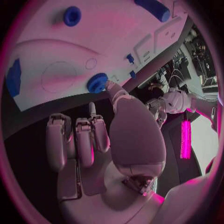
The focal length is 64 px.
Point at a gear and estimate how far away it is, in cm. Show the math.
Position in the image: (97, 83)
Endpoints: (87, 88), (108, 78)
Span in pixels = sqrt((108 - 87)^2 + (88 - 78)^2) = 23 px
Real span ≈ 5.8 cm
Distance = focal length * real span / span in pixels = 64 * 5.8 / 23 = 16.1 cm
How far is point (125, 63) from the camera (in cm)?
16.2
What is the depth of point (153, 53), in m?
0.16
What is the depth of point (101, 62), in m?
0.11
